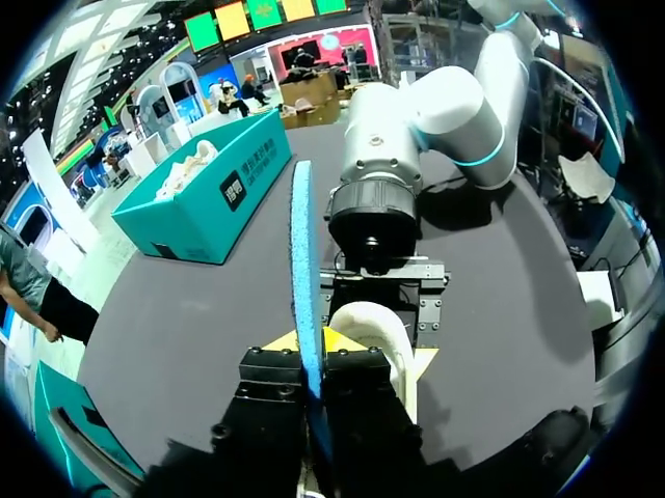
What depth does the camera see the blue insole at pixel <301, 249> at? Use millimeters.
Around 84 mm

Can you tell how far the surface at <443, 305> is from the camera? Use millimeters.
Around 225 mm

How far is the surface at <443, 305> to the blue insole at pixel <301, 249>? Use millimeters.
Around 215 mm

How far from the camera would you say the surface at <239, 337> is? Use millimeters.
Around 246 mm

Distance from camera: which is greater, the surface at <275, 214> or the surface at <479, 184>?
The surface at <275, 214>

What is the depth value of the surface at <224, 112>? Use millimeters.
Around 3872 mm

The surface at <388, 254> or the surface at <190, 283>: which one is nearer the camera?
The surface at <388, 254>

